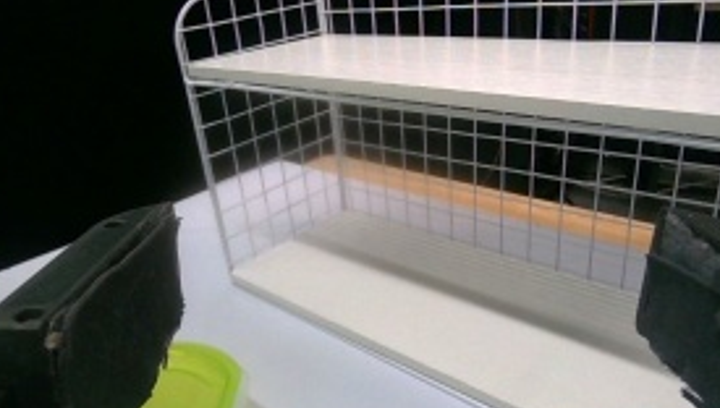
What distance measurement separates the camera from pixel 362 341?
1.354ft

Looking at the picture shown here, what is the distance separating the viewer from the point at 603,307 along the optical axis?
413 mm

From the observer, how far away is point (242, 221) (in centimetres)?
63.5

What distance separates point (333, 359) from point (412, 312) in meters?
0.069

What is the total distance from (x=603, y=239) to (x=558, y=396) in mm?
221

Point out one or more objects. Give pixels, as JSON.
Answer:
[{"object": "white wire rack", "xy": [532, 64]}]

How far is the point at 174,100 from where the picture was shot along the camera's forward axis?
138.5 cm

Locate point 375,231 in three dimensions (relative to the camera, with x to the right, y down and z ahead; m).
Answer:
(0.015, 0.027, 0.559)

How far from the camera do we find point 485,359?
37.4 centimetres

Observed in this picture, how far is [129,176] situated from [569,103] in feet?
4.162

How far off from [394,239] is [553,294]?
0.161m

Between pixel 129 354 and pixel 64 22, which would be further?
pixel 64 22

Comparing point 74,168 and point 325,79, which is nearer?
point 325,79

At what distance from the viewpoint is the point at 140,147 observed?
1.351 metres

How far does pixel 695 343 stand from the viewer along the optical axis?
0.266 feet

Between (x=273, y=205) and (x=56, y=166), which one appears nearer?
(x=273, y=205)

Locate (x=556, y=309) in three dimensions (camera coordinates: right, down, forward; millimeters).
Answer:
(143, 77, 414)

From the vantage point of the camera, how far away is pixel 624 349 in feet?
1.210
